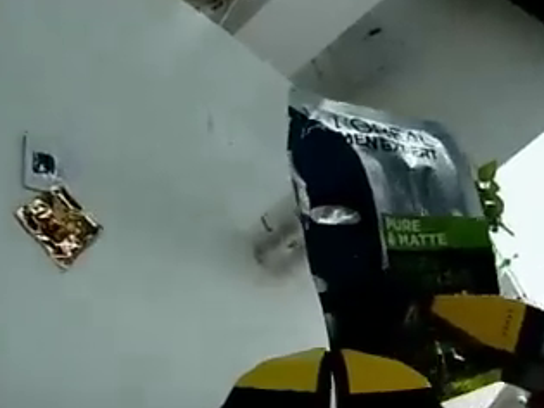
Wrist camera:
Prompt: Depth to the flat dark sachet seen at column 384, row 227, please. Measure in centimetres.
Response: 16.3

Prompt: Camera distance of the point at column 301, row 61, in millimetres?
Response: 2942

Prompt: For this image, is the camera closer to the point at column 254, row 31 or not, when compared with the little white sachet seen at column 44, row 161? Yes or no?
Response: no

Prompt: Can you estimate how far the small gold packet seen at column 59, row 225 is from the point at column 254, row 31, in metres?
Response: 2.701

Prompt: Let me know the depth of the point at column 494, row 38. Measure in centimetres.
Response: 248.4

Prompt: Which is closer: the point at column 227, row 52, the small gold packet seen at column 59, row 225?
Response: small gold packet seen at column 59, row 225

